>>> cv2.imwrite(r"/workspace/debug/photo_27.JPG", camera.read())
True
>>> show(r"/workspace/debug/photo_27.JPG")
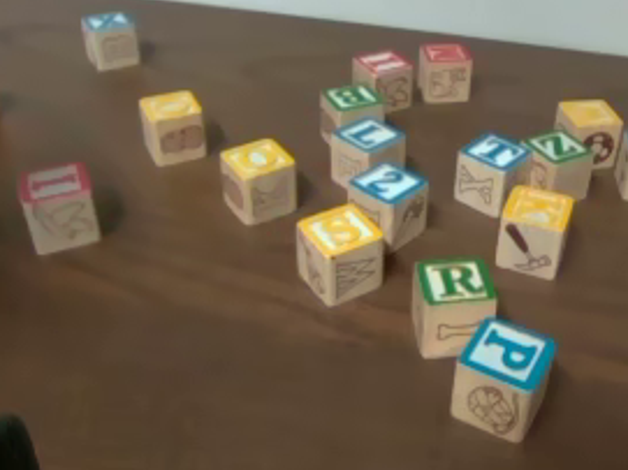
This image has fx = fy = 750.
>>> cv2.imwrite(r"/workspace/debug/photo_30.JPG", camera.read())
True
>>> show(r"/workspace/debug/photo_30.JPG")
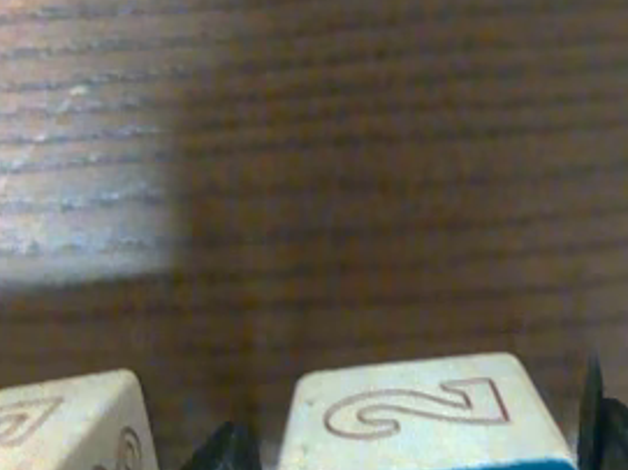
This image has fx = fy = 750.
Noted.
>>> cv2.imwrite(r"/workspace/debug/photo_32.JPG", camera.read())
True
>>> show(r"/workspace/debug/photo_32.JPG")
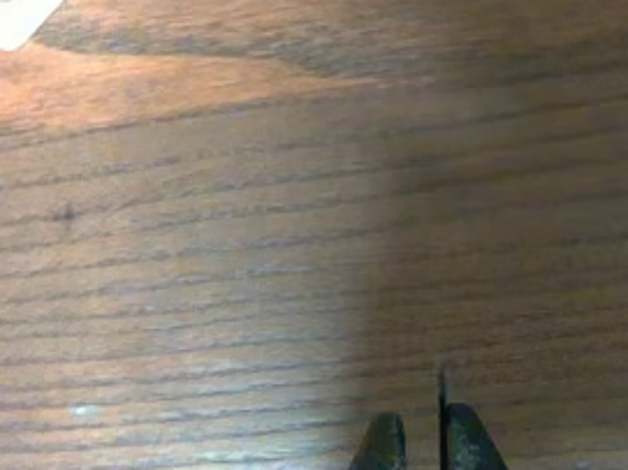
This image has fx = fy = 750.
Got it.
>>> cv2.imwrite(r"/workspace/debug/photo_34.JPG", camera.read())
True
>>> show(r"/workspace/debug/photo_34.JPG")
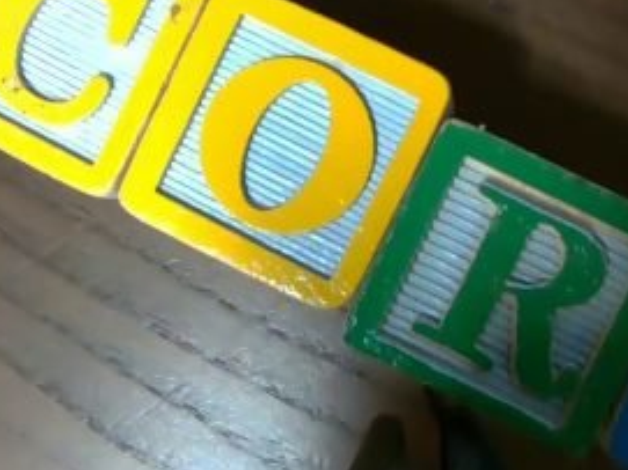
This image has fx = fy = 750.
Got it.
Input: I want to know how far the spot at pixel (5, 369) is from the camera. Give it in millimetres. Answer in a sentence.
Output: The spot at pixel (5, 369) sits 122 mm from the camera.
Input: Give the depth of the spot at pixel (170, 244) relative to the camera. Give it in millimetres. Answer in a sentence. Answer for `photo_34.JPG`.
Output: The spot at pixel (170, 244) appears at a camera distance of 117 mm.
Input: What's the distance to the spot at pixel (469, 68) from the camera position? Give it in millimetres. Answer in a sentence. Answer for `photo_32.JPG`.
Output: The estimated depth of the spot at pixel (469, 68) from the camera is 128 mm.
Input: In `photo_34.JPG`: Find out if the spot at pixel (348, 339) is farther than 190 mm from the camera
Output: no
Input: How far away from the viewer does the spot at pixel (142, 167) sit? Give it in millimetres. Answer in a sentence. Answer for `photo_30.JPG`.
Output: Along the camera's viewing axis, the spot at pixel (142, 167) is 97 mm out.
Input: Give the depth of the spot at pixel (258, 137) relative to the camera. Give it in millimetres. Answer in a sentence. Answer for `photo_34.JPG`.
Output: By my estimate, the spot at pixel (258, 137) is 85 mm from the camera.
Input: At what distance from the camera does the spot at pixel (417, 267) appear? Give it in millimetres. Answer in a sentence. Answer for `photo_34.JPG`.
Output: The z-distance from the camera to the spot at pixel (417, 267) is 81 mm.
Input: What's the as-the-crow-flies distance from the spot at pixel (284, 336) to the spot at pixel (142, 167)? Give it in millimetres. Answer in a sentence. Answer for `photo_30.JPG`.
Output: The spot at pixel (284, 336) and the spot at pixel (142, 167) sit about 28 mm from each other.
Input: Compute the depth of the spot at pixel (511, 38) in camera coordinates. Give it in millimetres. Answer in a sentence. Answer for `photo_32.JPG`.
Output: The spot at pixel (511, 38) sits 126 mm from the camera.
